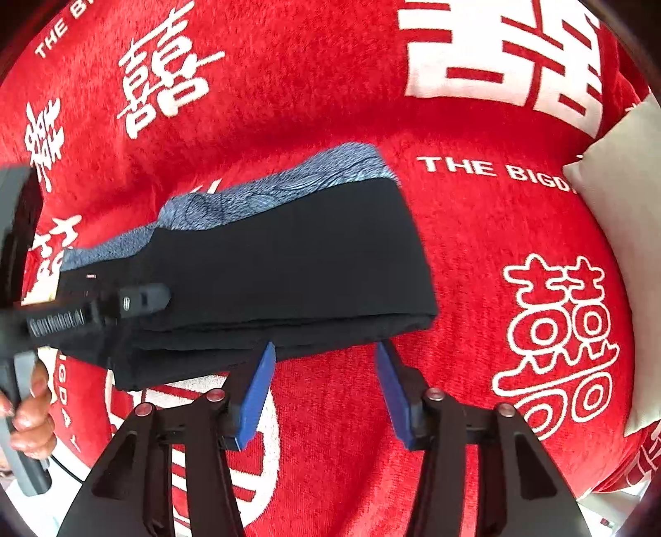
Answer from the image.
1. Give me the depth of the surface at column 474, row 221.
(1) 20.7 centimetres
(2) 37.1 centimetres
(1) 20.7 centimetres
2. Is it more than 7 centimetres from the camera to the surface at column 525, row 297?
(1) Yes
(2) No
(1) Yes
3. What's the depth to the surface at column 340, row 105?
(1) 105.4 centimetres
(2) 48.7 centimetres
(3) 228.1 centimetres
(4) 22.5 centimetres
(4) 22.5 centimetres
